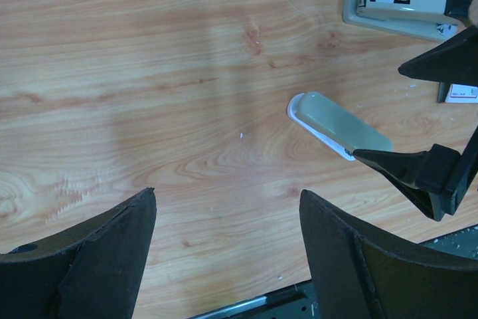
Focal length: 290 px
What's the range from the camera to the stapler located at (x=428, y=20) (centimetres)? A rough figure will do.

around 30 centimeters

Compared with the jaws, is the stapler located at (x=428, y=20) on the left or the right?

right

